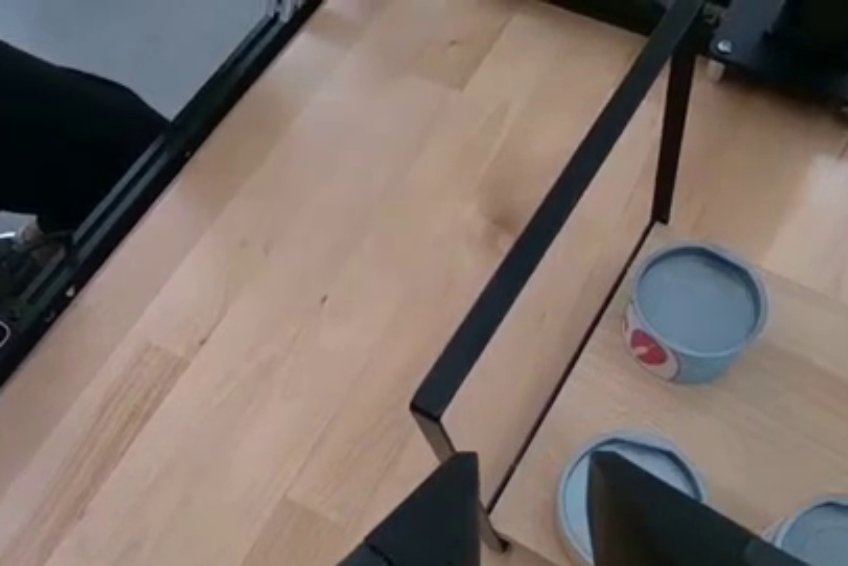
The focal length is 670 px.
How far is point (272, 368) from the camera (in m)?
0.392
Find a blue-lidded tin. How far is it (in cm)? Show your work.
Pixel: (698, 303)
Edge pixels: (669, 378), (719, 252)
Apparent span = sqrt((719 - 669)**2 + (378 - 252)**2) = 136 px
Physical span ~ 6.9 cm
Distance = focal length * physical span / apparent span = 670 * 6.9 / 136 = 34.0 cm
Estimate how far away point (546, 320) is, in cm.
39.9
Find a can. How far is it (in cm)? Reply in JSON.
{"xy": [846, 533], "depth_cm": 25.6}
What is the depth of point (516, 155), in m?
0.447
